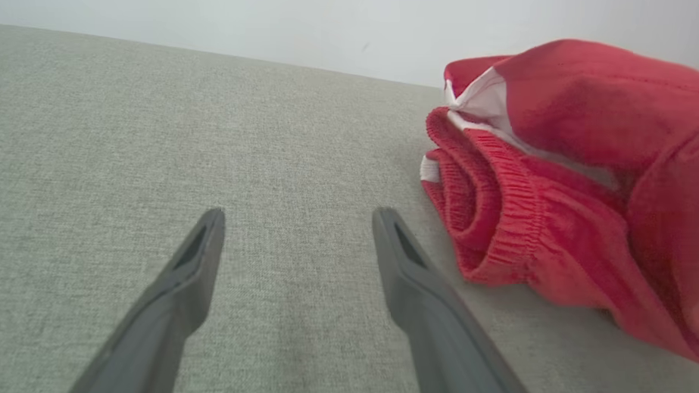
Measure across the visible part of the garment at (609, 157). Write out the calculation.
Real size ≈ 11.7 cm
Endpoints: (570, 305), (637, 55)
Size in pixels = √((637 - 570)² + (305 - 55)²) = 259 px
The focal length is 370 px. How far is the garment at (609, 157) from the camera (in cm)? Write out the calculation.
Distance = focal length × real size / size in pixels = 370 × 11.7 / 259 = 16.7 cm
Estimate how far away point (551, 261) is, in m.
0.170
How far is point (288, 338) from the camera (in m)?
0.163
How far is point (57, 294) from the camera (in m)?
0.155
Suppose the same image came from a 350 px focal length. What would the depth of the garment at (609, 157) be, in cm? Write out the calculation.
Distance = focal length × real size / size in pixels = 350 × 11.7 / 259 = 15.8 cm
